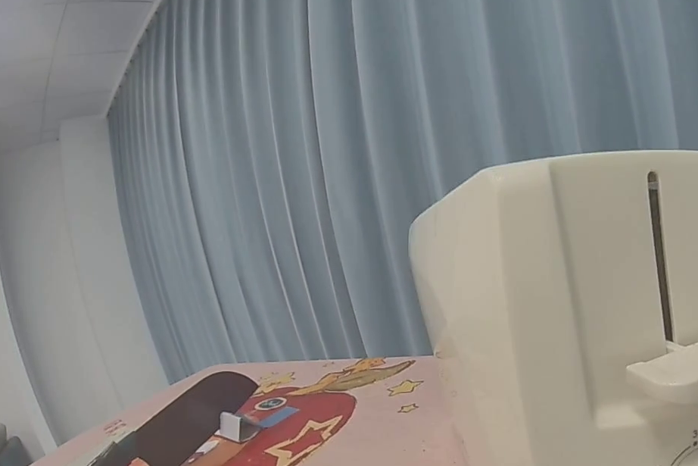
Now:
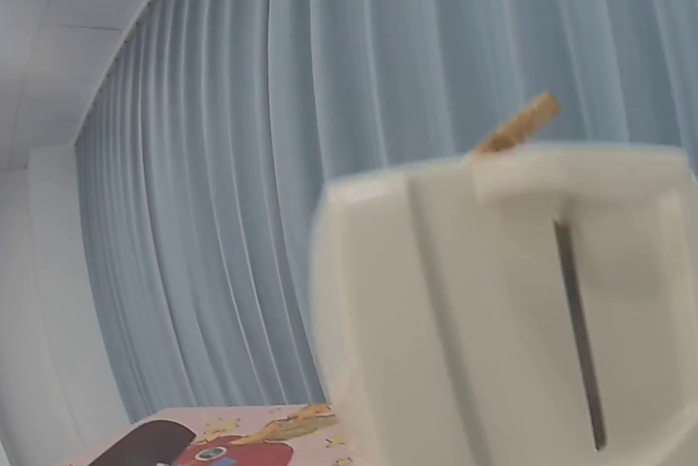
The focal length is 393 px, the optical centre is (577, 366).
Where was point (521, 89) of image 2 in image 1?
[566, 55]
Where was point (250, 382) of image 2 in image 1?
[293, 341]
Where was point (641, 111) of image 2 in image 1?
[686, 81]
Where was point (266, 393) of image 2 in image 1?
[307, 351]
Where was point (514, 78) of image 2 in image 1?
[559, 46]
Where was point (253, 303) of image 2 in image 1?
[295, 264]
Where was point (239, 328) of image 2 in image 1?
[281, 289]
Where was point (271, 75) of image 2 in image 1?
[311, 42]
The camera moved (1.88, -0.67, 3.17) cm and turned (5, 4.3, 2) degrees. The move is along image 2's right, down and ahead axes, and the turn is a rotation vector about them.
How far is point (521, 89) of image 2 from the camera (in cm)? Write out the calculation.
In image 1: (566, 55)
Lens distortion: too large to triangulate
Estimated depth ≈ 71.6 cm
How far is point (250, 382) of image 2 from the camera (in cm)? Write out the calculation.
In image 1: (293, 341)
Lens distortion: too large to triangulate
Estimated depth ≈ 129.6 cm
